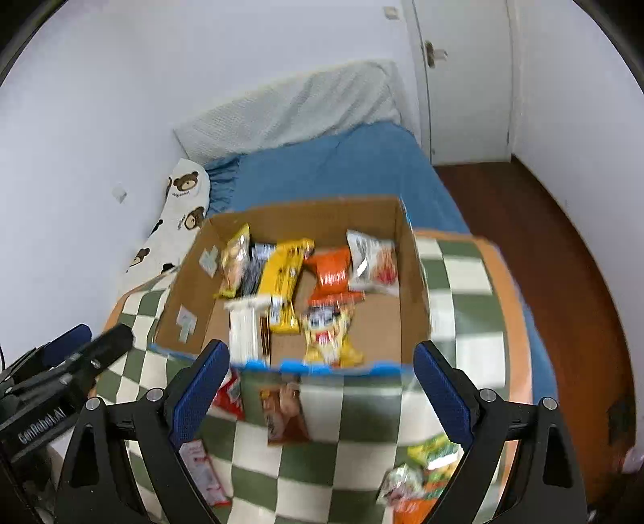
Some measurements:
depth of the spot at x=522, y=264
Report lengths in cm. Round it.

107cm

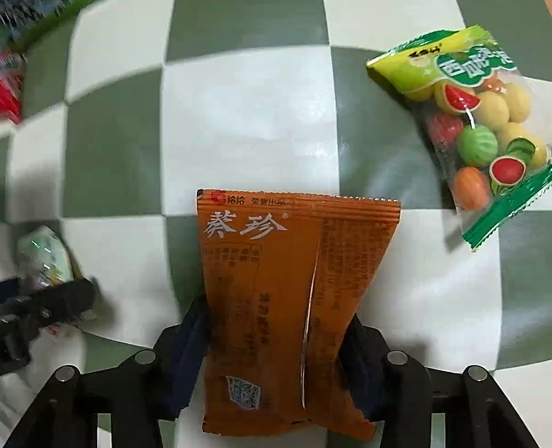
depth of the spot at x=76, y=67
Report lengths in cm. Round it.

16cm

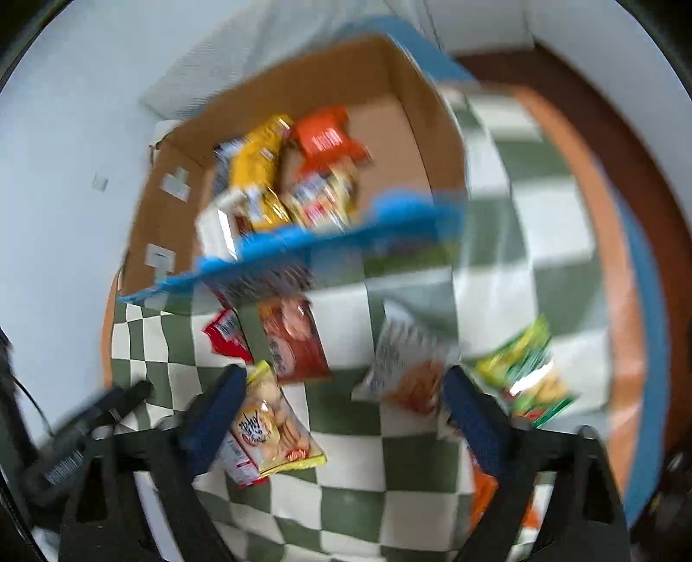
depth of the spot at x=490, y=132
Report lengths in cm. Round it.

22cm

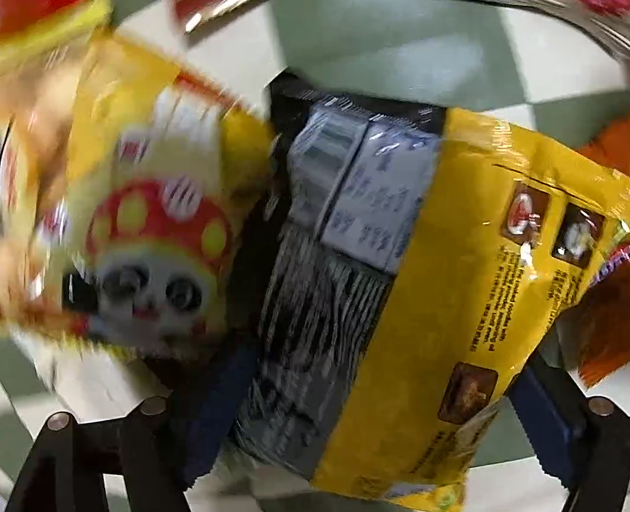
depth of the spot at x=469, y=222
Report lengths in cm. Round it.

8cm

